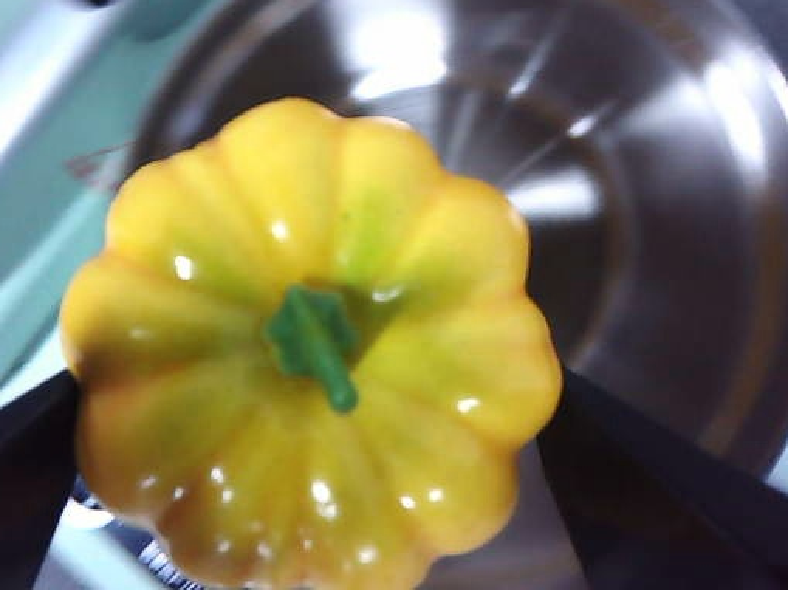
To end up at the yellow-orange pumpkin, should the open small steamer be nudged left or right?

Left.

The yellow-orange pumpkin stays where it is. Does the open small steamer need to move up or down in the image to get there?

Down.

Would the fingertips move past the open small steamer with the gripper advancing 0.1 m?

Yes.

